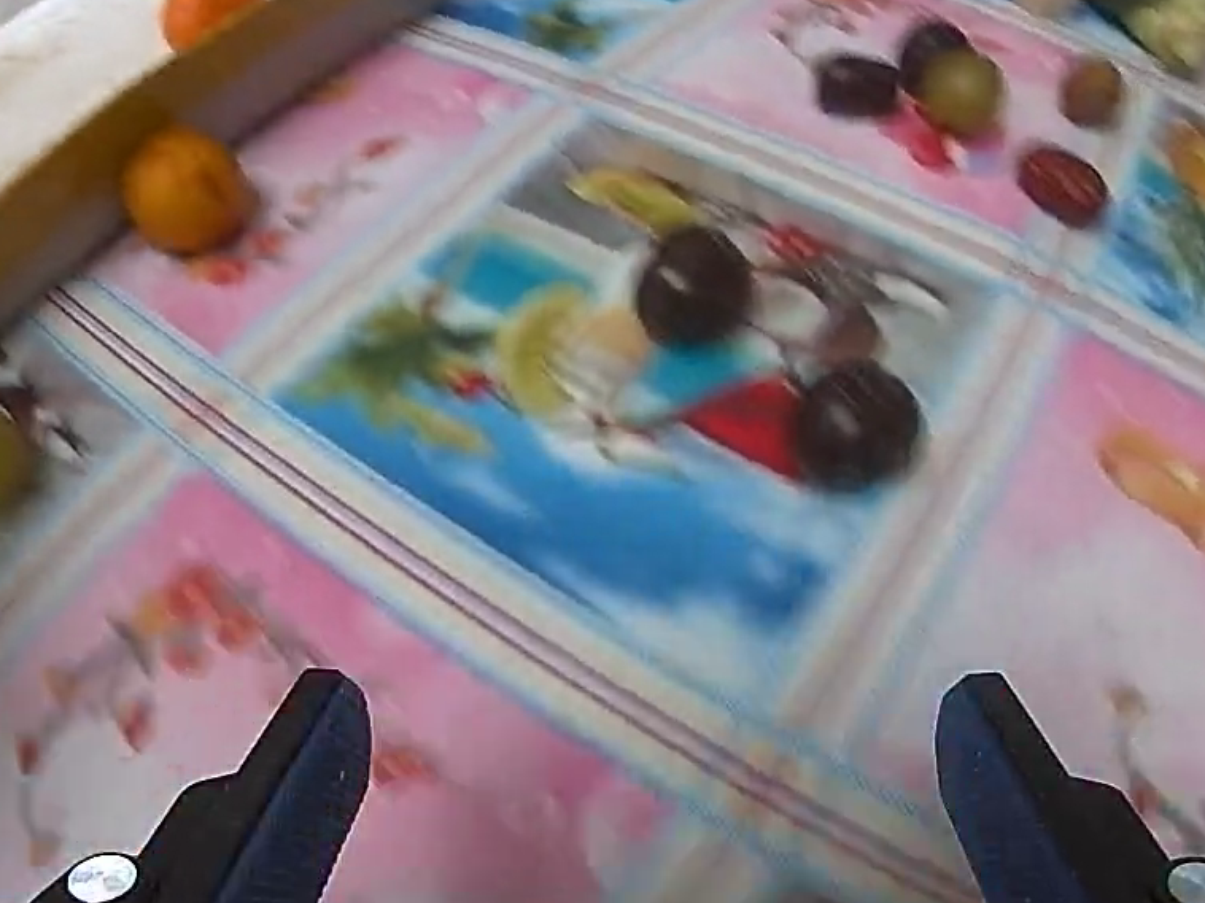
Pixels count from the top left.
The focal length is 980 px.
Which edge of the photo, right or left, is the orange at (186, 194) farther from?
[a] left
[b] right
b
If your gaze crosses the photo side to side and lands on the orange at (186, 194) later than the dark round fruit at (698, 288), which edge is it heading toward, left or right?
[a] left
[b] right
a
